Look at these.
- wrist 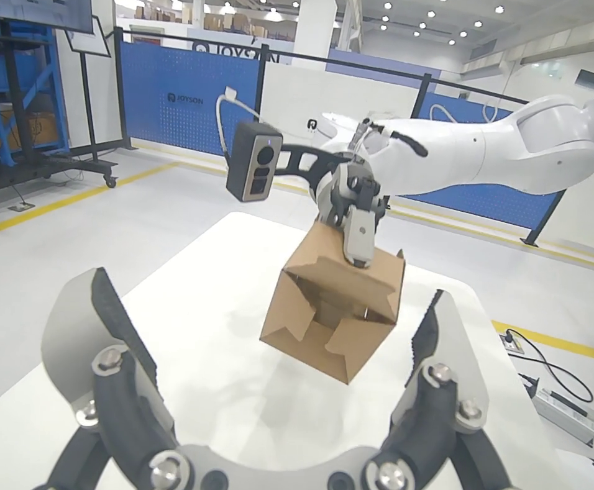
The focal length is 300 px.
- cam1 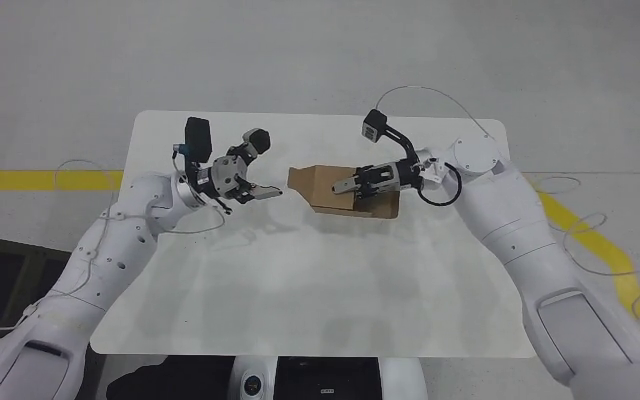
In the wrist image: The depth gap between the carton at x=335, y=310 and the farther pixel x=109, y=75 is 2.83 metres.
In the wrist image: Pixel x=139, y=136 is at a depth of 3.41 metres.
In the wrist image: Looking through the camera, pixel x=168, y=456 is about 0.06 metres away.
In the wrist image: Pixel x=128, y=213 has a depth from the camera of 1.99 metres.
